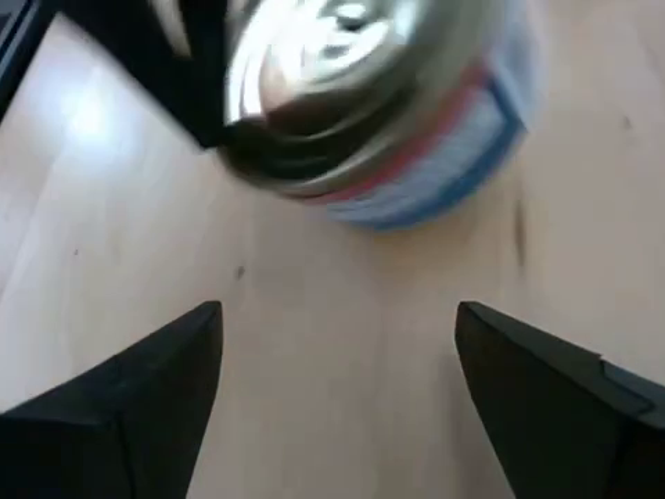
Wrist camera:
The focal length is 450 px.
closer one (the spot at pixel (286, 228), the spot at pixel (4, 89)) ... the spot at pixel (286, 228)
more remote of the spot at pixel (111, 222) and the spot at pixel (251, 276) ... the spot at pixel (111, 222)
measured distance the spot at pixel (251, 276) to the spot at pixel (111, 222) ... 3 in
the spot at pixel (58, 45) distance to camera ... 10 in
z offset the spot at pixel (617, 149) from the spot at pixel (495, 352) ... 2 in
